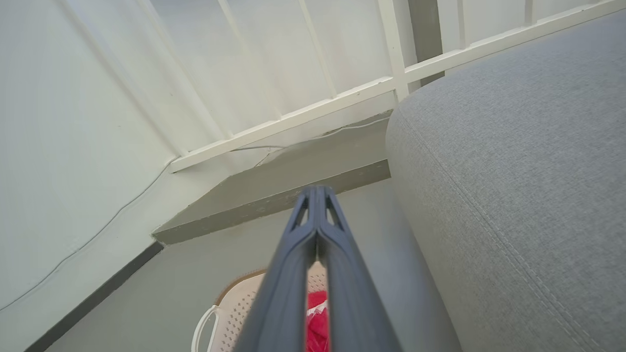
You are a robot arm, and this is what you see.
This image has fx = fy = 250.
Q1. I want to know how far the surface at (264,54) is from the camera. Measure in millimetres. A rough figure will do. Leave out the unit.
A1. 947

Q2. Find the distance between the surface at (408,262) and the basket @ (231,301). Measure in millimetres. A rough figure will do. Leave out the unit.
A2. 387

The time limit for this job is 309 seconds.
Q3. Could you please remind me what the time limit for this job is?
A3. 309 seconds

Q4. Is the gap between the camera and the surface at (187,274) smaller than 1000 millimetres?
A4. Yes.

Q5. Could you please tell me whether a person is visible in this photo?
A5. No, there is no person in view.

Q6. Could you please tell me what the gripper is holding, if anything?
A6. Nothing

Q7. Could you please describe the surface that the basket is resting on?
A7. A plain grey floor

